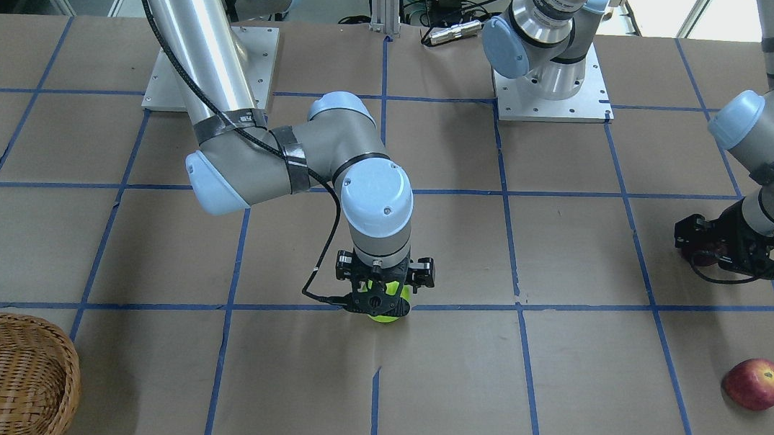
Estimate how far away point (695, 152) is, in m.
1.06
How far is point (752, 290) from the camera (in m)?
0.90
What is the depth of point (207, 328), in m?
0.82
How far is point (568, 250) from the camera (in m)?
0.93
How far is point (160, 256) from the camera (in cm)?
87.9
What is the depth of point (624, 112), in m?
1.10
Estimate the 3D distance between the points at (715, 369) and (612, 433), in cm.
21.7
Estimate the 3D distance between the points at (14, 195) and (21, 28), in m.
0.49
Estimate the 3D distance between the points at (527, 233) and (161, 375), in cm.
66.1
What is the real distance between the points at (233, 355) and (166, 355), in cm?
10.5
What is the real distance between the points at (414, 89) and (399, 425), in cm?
69.9
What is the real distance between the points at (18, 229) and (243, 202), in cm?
61.1
